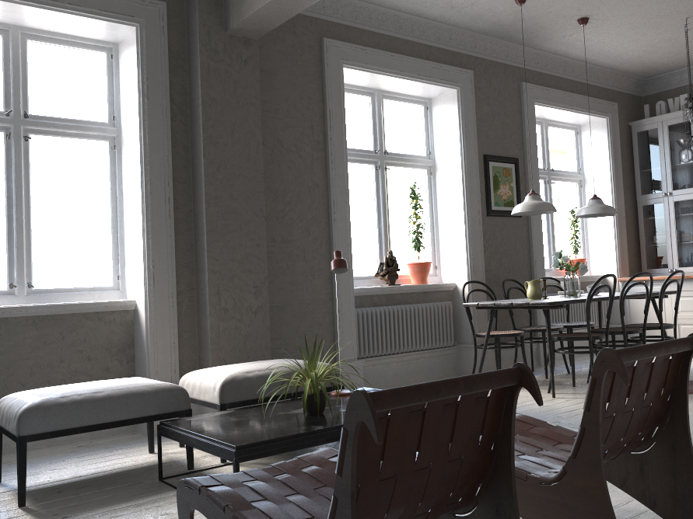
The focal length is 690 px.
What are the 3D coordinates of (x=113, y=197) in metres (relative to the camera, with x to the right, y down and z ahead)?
(-1.66, -0.44, 5.02)

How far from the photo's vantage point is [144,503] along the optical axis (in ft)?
10.3

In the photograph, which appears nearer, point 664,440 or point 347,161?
point 664,440

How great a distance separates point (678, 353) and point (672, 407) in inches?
7.6

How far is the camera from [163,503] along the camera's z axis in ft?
10.3

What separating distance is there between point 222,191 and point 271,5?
1.29 metres

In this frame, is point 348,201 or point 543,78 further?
point 543,78

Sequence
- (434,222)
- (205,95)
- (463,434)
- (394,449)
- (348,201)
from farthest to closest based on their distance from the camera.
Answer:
(434,222) > (348,201) > (205,95) > (463,434) > (394,449)

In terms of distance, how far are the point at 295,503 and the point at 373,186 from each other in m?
4.76

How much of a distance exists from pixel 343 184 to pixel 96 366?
91.8 inches

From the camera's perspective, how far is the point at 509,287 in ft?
22.5

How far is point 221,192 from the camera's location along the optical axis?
15.9 feet

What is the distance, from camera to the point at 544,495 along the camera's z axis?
2.05 meters

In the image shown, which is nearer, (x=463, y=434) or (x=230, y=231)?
(x=463, y=434)

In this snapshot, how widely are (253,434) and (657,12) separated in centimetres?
546

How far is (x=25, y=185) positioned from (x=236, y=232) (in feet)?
4.62

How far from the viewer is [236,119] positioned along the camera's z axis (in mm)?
4956

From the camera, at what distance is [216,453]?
2.97 m

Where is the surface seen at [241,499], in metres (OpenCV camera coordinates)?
(-0.28, 0.65, 1.90)

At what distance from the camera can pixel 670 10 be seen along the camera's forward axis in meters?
6.14

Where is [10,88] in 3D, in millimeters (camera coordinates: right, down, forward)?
(-2217, -1130, 4662)

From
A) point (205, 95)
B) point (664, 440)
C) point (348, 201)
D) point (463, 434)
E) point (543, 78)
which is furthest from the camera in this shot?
point (543, 78)

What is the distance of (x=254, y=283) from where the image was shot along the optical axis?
496 cm
